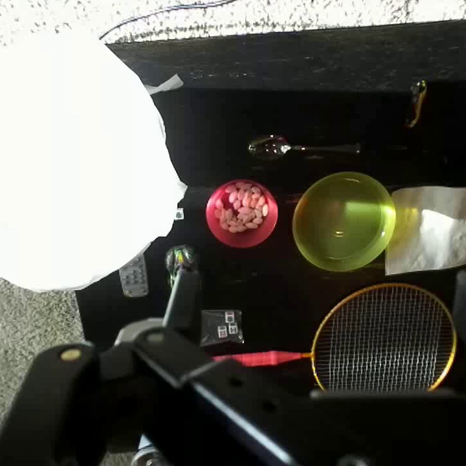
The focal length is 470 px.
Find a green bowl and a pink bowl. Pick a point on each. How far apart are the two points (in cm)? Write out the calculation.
Green bowl: at (343, 214), depth ≈ 85.2 cm
Pink bowl: at (249, 238), depth ≈ 84.3 cm
Gap in the image plane ≈ 17.5 cm
Depth gap = 85.2 - 84.3 = 0.9 cm
Distance = √(gap in the image plane² + depth gap²) = √(17.5² + 0.9²) = 17.5 cm
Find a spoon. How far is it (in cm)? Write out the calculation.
Pixel: (269, 146)
Edges: (248, 147), (360, 147)
Span in the image = 360 - 248 = 112 px
True span ≈ 19.4 cm
Depth = focal length × true span / span in the image = 470 × 19.4 / 112 = 81.4 cm
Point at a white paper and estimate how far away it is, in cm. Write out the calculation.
Pixel: (435, 209)
Edges: (433, 186), (433, 269)
Span in the image = 269 - 186 = 83 px
True span ≈ 15.9 cm
Depth = focal length × true span / span in the image = 470 × 15.9 / 83 = 90.0 cm
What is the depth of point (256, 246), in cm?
86.9
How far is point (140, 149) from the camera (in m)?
0.488
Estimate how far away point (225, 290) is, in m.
0.897
